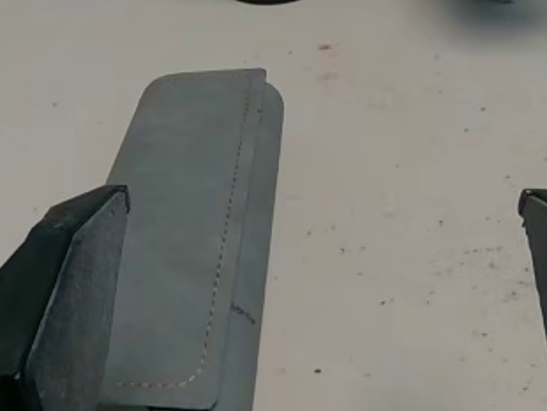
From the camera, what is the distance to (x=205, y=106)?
0.255m

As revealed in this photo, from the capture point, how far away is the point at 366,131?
284 mm

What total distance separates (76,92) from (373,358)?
0.200 m

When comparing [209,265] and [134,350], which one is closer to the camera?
[134,350]

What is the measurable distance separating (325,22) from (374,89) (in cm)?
7.4

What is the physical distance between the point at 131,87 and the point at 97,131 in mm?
37

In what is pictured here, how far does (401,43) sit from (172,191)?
17.0 centimetres

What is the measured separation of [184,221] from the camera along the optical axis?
21.0 cm

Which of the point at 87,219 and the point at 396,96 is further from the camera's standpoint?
the point at 396,96

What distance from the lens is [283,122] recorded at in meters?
0.294

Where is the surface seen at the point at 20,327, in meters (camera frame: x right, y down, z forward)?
(-0.031, 0.015, 0.085)

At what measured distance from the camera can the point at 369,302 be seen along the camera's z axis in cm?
21.6

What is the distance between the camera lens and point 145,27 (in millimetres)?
374

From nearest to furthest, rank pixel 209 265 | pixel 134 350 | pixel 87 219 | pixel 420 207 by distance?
pixel 87 219, pixel 134 350, pixel 209 265, pixel 420 207

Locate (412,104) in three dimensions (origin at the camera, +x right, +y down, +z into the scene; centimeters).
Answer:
(6.0, -4.4, 29.7)

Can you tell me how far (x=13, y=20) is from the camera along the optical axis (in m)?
0.395

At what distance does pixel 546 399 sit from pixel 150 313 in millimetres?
106

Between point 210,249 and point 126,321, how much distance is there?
0.032 meters

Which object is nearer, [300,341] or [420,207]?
[300,341]

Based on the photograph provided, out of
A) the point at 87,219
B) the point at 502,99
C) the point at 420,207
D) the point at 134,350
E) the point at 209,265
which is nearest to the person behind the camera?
the point at 87,219

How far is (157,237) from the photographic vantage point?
0.675 feet

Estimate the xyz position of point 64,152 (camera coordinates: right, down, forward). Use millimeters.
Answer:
(-88, -22, 289)

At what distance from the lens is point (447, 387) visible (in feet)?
0.628
